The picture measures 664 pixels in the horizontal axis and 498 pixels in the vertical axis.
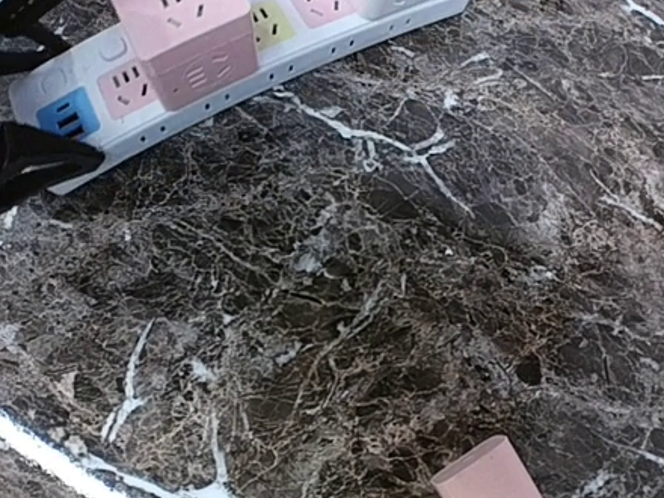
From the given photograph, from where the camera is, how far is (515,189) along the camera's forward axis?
29.3 centimetres

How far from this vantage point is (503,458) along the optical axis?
22.2cm

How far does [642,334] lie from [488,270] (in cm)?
10.5

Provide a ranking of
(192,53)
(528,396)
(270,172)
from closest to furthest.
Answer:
(192,53) < (528,396) < (270,172)

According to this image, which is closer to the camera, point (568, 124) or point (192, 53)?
point (192, 53)

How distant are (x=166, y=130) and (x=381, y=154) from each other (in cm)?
12.7

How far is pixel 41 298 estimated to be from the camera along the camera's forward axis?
0.888 ft

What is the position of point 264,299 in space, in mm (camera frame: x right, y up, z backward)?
(-36, -27, -272)

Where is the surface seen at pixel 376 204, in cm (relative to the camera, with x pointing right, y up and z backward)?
(2.5, 2.5, -28.9)

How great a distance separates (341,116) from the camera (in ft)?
1.00

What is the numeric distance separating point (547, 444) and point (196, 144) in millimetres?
264

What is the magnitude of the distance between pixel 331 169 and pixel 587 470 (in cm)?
22.4

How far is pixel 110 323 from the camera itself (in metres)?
0.27

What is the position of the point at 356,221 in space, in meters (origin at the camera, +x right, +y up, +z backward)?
(0.014, 0.015, -0.286)

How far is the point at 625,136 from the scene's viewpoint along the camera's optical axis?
307mm

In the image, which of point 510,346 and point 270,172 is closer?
point 510,346

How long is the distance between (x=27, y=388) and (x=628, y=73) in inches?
17.73

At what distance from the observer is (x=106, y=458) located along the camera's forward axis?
9.62 inches

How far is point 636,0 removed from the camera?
35.0cm

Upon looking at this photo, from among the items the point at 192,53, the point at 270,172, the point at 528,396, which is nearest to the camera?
the point at 192,53

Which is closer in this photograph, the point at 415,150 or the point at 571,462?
the point at 571,462

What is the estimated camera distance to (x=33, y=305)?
0.883ft

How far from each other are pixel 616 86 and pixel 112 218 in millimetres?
347
